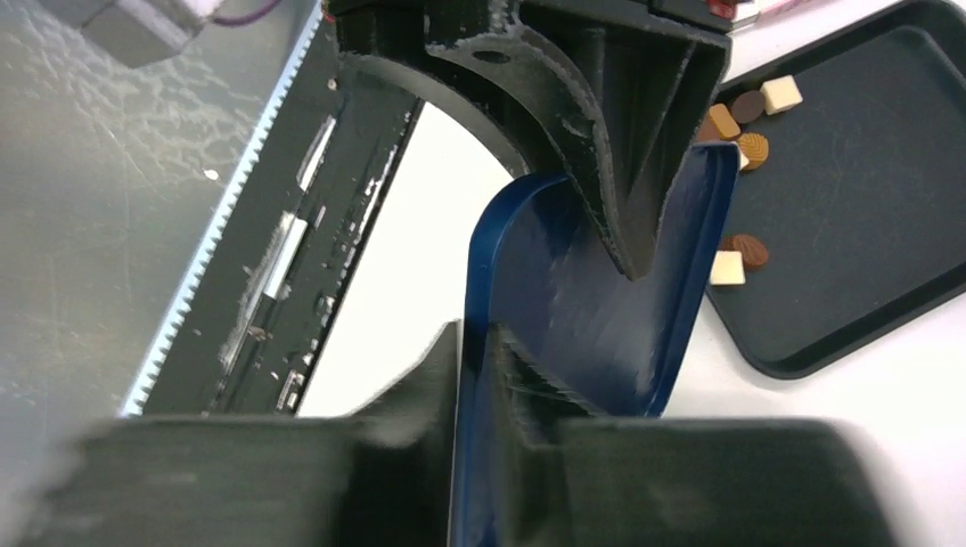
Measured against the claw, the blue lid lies right.
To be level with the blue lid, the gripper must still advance 0.032 meters.
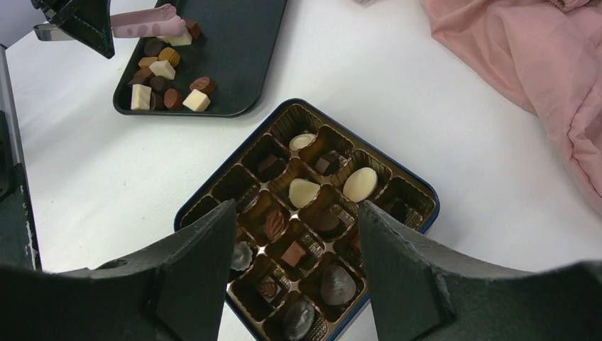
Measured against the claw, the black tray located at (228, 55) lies left.
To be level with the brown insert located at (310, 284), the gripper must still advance 0.009 meters.
